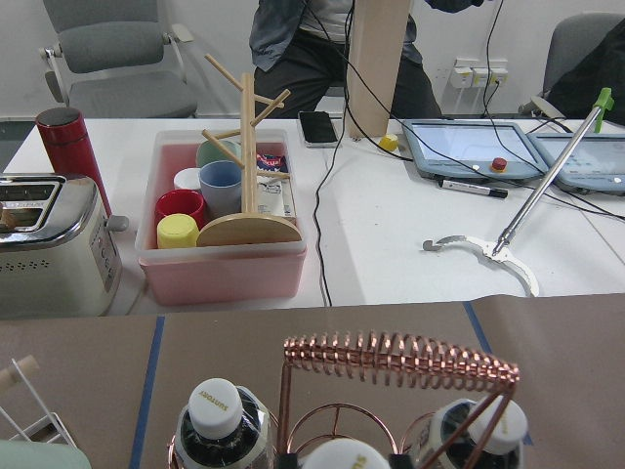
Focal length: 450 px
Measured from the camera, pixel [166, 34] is 2.049m away.
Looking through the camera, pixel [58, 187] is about 0.615m away.
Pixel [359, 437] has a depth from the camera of 0.472m.
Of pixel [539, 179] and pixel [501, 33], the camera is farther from pixel [501, 33].
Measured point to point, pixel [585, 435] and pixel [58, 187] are 0.710m apart.
